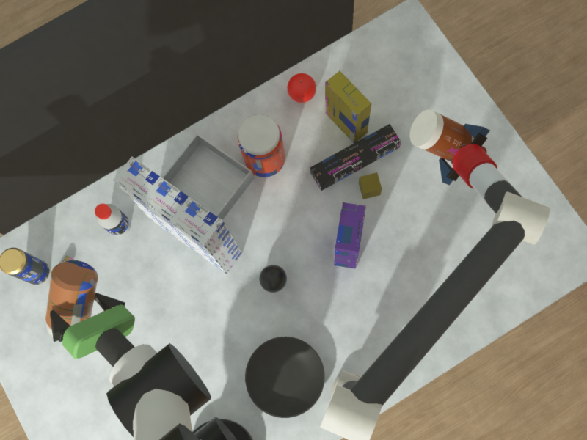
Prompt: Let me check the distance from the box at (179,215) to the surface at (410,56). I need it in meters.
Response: ~0.68 m

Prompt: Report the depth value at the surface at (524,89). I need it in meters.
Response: Roughly 2.28 m.

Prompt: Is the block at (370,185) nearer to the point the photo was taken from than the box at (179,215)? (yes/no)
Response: No

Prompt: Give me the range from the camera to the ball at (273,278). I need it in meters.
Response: 1.46 m or so.

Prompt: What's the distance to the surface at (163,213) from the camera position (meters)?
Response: Close to 1.26 m.

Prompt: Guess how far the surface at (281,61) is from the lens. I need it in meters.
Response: About 2.16 m.

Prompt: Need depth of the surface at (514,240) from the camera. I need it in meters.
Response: Its depth is about 1.07 m.

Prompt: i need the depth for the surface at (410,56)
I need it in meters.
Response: Somewhere near 1.62 m.

